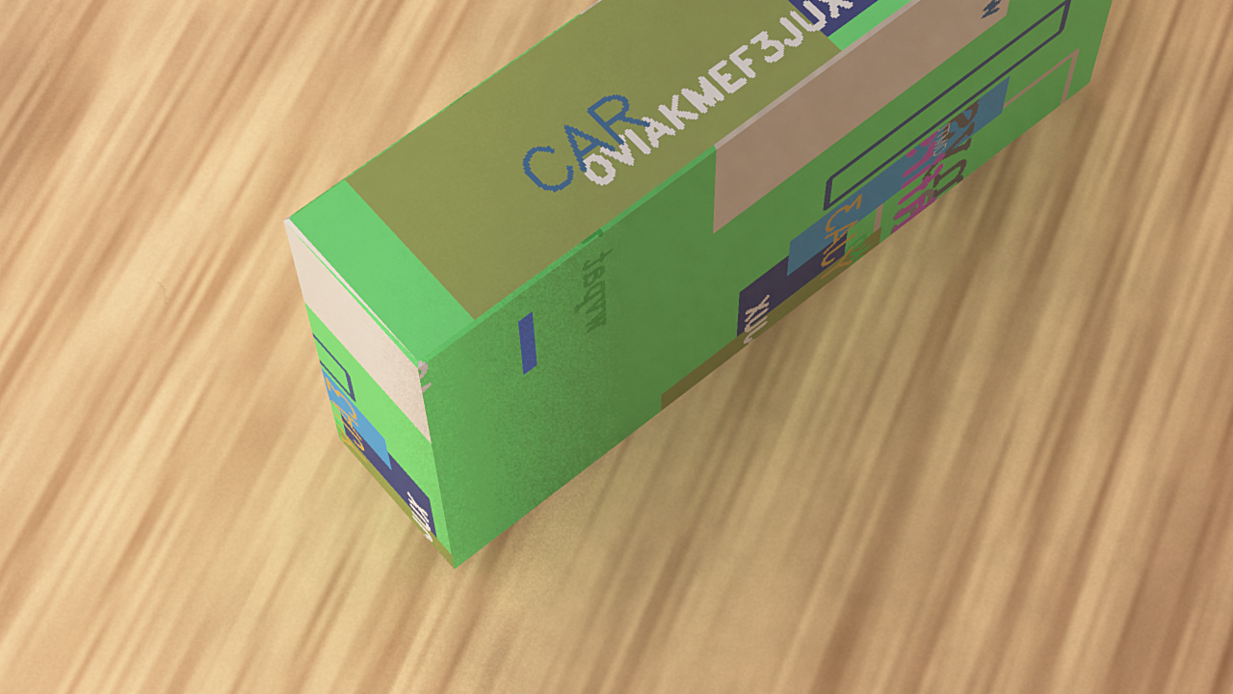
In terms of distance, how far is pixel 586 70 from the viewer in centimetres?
48.8

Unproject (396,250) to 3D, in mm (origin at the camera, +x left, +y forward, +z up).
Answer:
(41, 470, 18)

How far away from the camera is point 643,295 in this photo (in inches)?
19.96

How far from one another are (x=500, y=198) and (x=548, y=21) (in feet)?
0.472

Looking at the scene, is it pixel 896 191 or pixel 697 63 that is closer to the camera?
pixel 697 63

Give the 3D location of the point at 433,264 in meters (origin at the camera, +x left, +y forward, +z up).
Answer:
(0.034, 0.469, 0.015)

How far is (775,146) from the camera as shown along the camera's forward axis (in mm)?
499

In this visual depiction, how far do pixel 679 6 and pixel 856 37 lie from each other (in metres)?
0.035

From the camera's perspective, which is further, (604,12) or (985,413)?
(985,413)

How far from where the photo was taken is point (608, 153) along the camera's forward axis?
1.572 feet

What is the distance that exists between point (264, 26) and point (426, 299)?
168mm

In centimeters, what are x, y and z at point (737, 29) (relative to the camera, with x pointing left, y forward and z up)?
(-2.3, 49.2, 6.2)

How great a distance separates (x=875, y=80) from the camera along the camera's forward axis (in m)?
0.509

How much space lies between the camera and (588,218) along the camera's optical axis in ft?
1.551

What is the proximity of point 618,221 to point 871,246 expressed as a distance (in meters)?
0.118

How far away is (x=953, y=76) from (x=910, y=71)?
0.83 inches

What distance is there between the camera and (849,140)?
0.522 m

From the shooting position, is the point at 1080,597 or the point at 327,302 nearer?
the point at 327,302

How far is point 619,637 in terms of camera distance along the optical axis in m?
0.537

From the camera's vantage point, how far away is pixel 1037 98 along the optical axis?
1.910 feet
